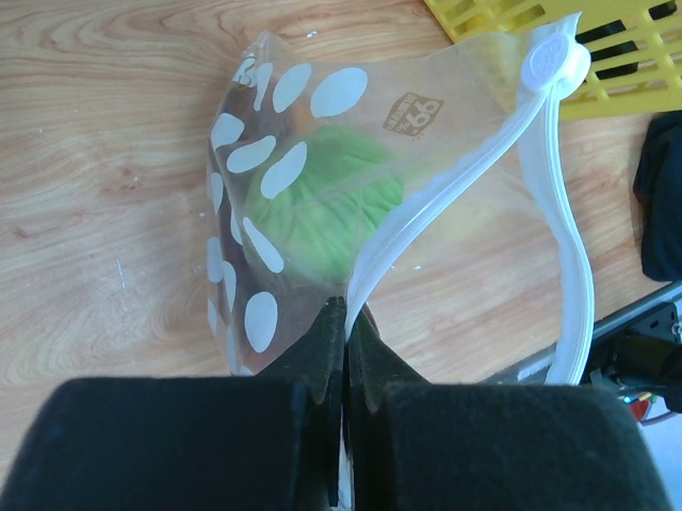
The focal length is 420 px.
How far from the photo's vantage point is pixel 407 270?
1.253 feet

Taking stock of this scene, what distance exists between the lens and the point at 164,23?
29.4 cm

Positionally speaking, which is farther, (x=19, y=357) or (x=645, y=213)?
(x=645, y=213)

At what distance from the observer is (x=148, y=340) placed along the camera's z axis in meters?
0.308

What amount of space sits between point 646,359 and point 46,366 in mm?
555

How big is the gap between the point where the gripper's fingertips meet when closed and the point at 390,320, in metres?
0.237

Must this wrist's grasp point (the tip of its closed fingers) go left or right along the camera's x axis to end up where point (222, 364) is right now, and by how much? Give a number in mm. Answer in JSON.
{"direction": "left", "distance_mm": 98}

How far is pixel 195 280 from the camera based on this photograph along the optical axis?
31.7 centimetres

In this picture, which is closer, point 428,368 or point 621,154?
point 428,368

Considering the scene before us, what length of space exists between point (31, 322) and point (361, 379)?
0.977 feet

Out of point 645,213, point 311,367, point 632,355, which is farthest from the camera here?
point 645,213

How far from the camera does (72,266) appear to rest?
0.940 feet

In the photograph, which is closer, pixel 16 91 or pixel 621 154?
pixel 16 91

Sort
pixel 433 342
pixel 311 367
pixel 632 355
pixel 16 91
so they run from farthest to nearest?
pixel 632 355, pixel 433 342, pixel 16 91, pixel 311 367

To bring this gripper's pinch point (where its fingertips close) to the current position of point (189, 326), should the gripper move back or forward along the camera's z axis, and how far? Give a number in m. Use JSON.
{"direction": "forward", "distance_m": 0.168}

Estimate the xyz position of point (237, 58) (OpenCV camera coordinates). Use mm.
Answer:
(-84, -153, 313)

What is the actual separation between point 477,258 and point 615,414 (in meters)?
0.391

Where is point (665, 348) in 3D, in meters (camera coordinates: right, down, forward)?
(0.338, 0.095, 0.436)

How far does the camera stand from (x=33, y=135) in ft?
0.894

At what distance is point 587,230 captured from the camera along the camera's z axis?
46.1cm

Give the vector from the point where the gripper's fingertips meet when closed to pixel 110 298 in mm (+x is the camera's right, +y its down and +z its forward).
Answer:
(-170, 10, 147)

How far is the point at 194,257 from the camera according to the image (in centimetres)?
31.5

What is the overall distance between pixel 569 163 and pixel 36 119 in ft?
1.563

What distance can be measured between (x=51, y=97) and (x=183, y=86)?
85mm

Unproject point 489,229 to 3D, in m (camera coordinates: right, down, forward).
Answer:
(0.141, -0.030, 0.412)

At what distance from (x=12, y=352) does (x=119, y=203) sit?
0.403 ft

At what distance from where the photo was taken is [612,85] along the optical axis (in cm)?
28.3
